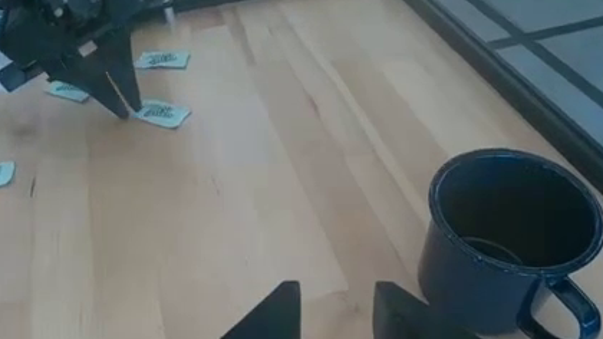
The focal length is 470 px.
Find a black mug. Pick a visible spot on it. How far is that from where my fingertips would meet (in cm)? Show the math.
Where the fingertips would meet: at (338, 318), depth: about 10.9 cm
Black mug: at (516, 233), depth: about 34.4 cm
Forward = object depth - fingertip depth = 34.4 - 10.9 = 23.5 cm
Right of the fingertips: about 15.5 cm
Down from the fingertips: about -2.3 cm
Distance = sqrt(forward^2 + right^2 + down^2) = sqrt(23.5^2 + 15.5^2 + (-2.3)^2) = 28.2 cm
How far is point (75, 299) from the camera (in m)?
0.355
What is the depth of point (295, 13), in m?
0.621
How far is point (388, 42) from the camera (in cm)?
56.9
